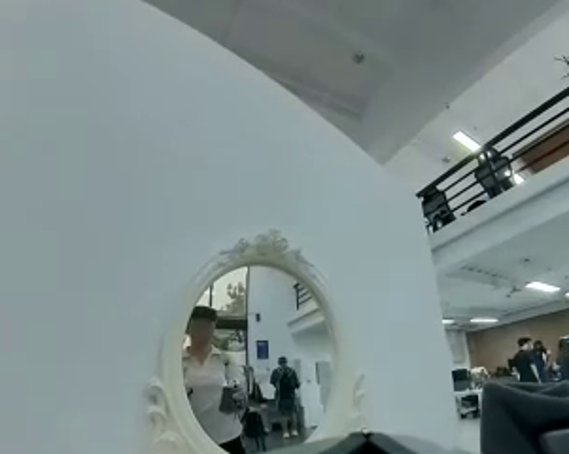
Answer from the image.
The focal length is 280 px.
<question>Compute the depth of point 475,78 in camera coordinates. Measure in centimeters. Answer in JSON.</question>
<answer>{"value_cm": 336}</answer>
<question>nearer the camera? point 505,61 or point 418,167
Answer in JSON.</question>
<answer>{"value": "point 505,61"}</answer>
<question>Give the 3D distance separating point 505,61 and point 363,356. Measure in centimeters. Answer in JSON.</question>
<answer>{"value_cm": 441}</answer>
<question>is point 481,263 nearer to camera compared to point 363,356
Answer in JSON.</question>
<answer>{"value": false}</answer>
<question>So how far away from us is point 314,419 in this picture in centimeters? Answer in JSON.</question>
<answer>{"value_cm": 71}</answer>
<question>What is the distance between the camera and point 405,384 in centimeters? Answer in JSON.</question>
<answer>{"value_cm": 83}</answer>
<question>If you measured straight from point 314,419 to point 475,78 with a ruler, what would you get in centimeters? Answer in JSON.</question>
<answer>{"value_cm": 456}</answer>
